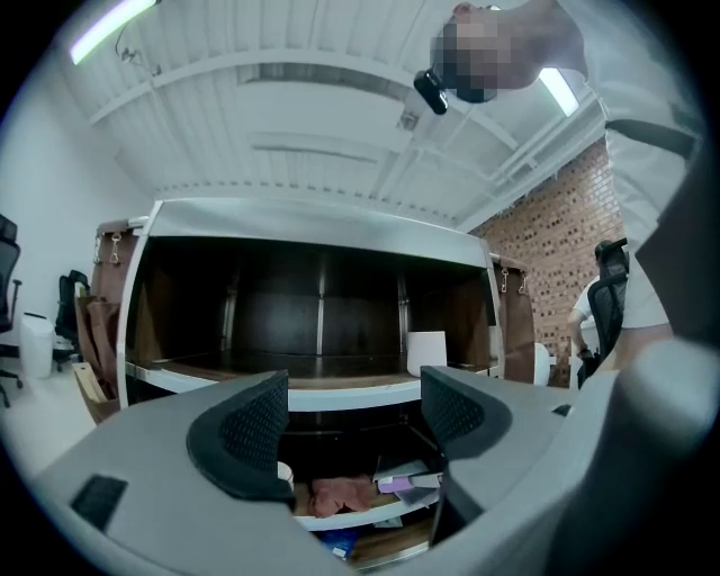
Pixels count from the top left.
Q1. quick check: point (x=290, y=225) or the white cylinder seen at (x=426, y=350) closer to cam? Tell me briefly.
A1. Point (x=290, y=225), I think.

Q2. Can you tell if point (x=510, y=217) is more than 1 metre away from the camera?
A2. yes

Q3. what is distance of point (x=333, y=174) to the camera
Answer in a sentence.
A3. Point (x=333, y=174) sits about 2.20 metres away.

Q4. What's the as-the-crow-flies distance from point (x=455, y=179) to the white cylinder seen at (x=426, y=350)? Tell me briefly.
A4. Roughly 2.48 metres.

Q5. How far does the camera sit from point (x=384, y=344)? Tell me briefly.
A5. 0.67 metres.

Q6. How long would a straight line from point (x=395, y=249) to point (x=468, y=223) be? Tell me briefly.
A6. About 3.37 metres, straight-line.

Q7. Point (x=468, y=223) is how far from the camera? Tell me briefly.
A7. Close to 2.74 metres.

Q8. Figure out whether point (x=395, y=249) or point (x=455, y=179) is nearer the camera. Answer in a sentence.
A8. It's point (x=395, y=249).

